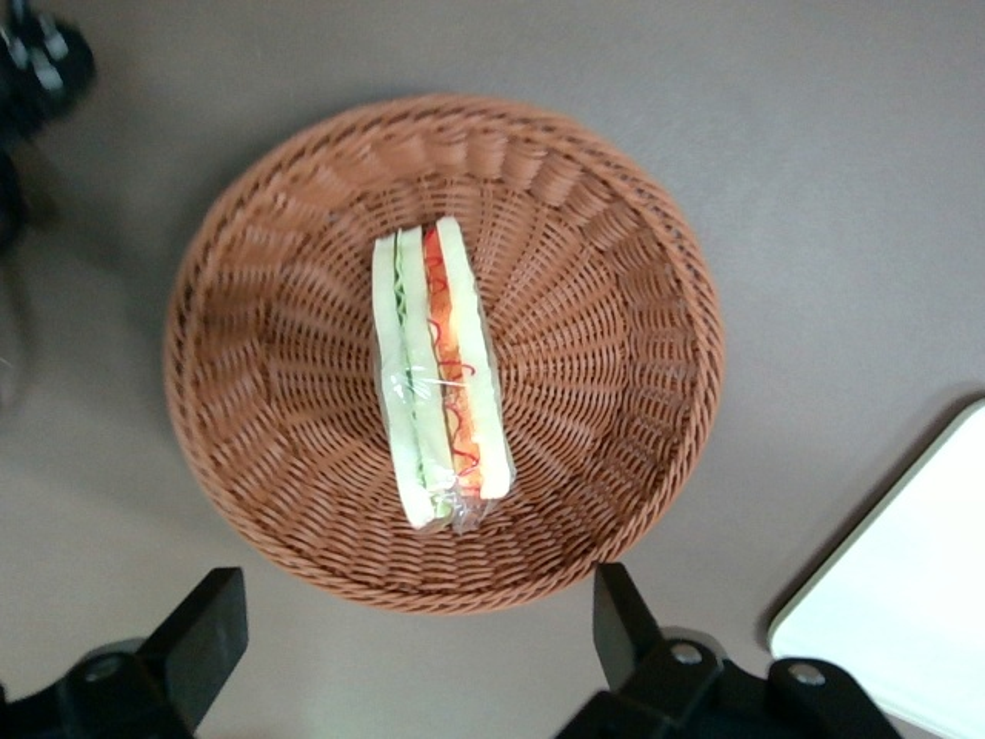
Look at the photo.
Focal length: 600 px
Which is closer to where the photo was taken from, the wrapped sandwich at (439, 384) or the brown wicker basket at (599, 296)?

wrapped sandwich

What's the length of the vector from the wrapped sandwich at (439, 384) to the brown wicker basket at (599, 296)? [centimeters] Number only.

12.3

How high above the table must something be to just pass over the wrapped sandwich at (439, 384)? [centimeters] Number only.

12.4

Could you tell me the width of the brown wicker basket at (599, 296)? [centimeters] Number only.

28.5

